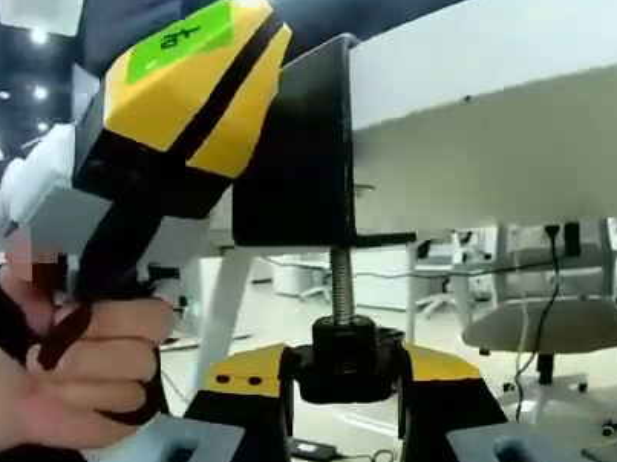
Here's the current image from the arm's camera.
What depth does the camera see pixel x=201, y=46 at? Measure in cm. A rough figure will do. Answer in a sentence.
From the lens, pixel x=201, y=46 is about 6 cm away.
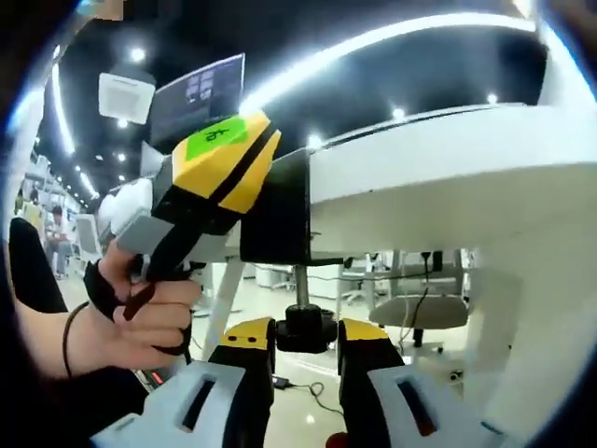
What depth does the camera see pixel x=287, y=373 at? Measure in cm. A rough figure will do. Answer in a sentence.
From the lens, pixel x=287, y=373 is about 92 cm away.
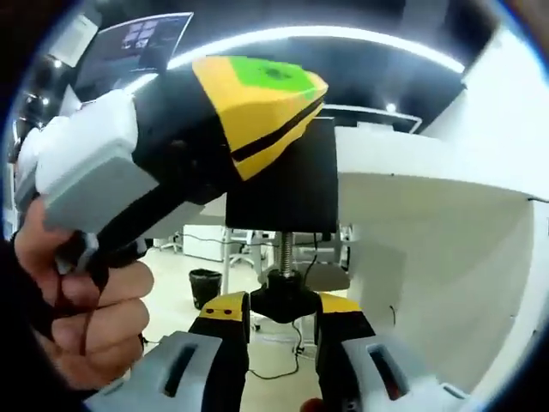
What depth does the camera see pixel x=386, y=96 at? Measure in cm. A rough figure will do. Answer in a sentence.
From the lens, pixel x=386, y=96 is about 231 cm away.
